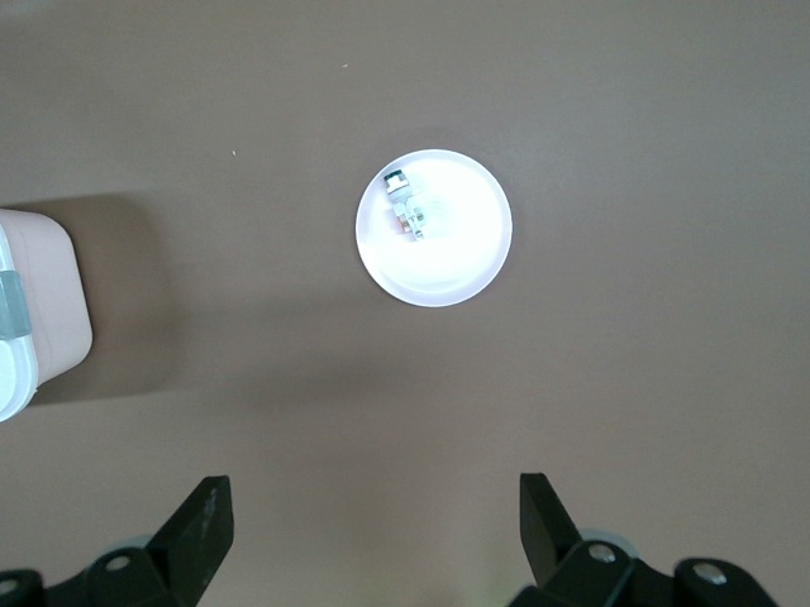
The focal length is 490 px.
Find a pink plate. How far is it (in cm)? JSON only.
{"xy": [448, 258], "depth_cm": 59.9}
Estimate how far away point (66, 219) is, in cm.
60.2
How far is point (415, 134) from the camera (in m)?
0.577
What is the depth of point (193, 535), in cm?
12.2
